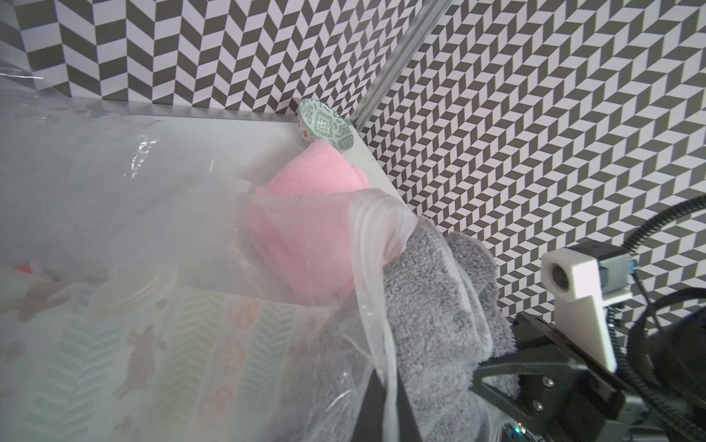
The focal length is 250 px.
Query: At what distance from the camera does the spot at pixel (207,35) appear?
A) 32.5 centimetres
B) 139.6 centimetres
C) 67.4 centimetres
Result: A
Query: Between the spot at pixel (506,52) and the pink cloth at (317,183), how far is it?
A) 48.6 centimetres
B) 68.7 centimetres
C) 97.1 centimetres
D) 137.4 centimetres
Result: A
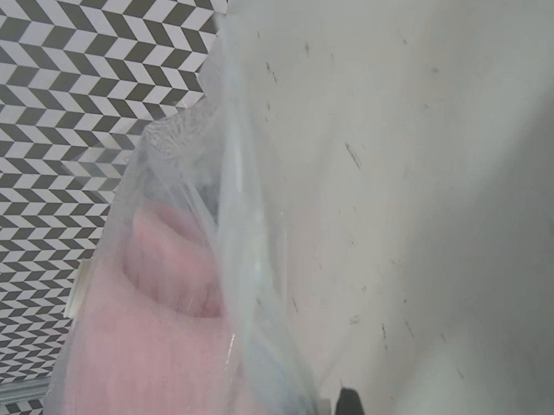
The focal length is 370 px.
Query: At what distance from the camera does the spot at pixel (89,141) appear?
A) 468.2 centimetres
B) 104.4 centimetres
C) 221.1 centimetres
D) 49.3 centimetres
Result: D
Query: Between the spot at pixel (516,233) and the spot at pixel (460,67), how far is it?
A) 4.5 centimetres
B) 12.1 centimetres
C) 19.8 centimetres
D) 7.4 centimetres
Result: A
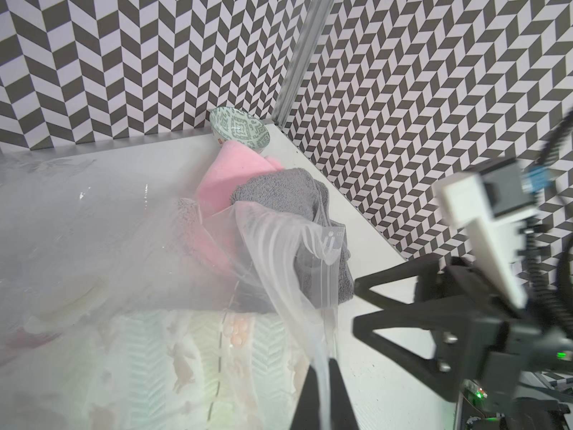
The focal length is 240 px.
Query: At what distance from the camera does the pink cloth at (234,167) appear?
A) 86.6 centimetres
B) 39.9 centimetres
C) 188.0 centimetres
D) 408.2 centimetres
Result: B
Query: Between the bowl at (238,128) and the pink cloth at (234,167), how far is it?
A) 19.2 centimetres
B) 5.4 centimetres
C) 36.0 centimetres
D) 10.2 centimetres
Result: A
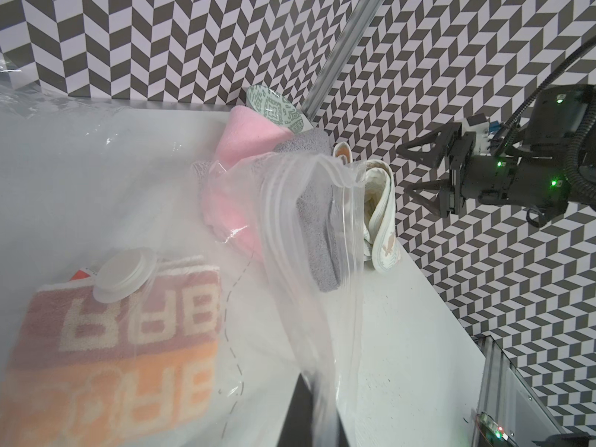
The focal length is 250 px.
Query: At what distance from the camera does the pink towel at (250,142) appear?
A) 18.0 centimetres
B) 26.9 centimetres
C) 59.9 centimetres
D) 40.1 centimetres
Result: D
Query: Between the spot at pixel (393,272) and the pink towel at (250,142), how far is it?
A) 38.3 centimetres
B) 18.1 centimetres
Result: A
